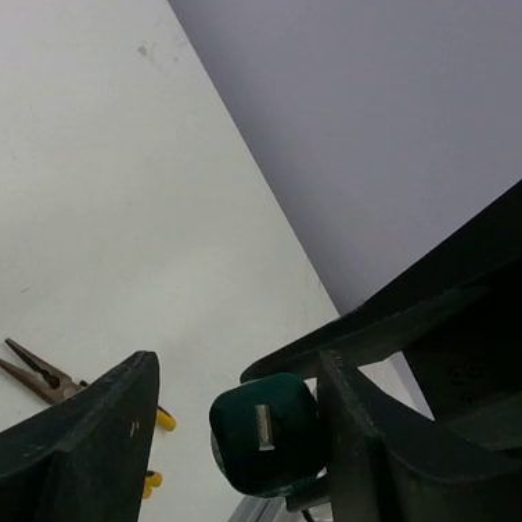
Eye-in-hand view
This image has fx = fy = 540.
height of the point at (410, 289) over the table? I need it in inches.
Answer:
Its height is 12.4 inches.
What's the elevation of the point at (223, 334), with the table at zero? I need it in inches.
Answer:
It's 0.0 inches up.
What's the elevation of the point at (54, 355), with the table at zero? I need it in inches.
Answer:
Its height is 0.0 inches.
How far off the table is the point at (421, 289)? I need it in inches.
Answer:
It's 12.5 inches up.
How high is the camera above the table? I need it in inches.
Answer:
The camera is at 14.8 inches.
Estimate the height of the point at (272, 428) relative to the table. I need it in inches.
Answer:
It's 11.7 inches up.
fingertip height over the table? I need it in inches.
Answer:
The tips are 10.9 inches up.
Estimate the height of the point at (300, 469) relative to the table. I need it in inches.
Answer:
It's 11.8 inches up.
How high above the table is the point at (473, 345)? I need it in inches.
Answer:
It's 12.4 inches up.
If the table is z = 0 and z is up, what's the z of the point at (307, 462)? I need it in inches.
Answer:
Its height is 11.9 inches.
